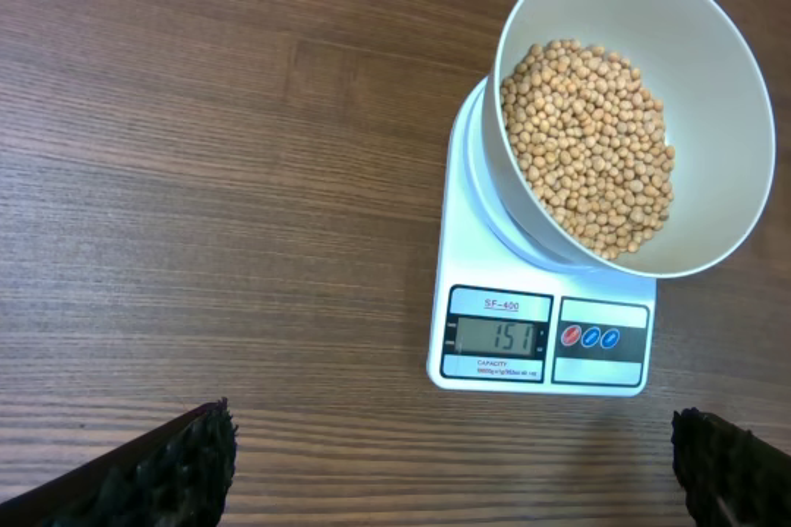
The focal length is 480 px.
[request] Is the white bowl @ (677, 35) less than 0.1 m away from the gripper tips or not? Reply YES or NO.
[reply] NO
[request] tool tip to the white scale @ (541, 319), distance please
I need it in meters.
[reply] 0.206
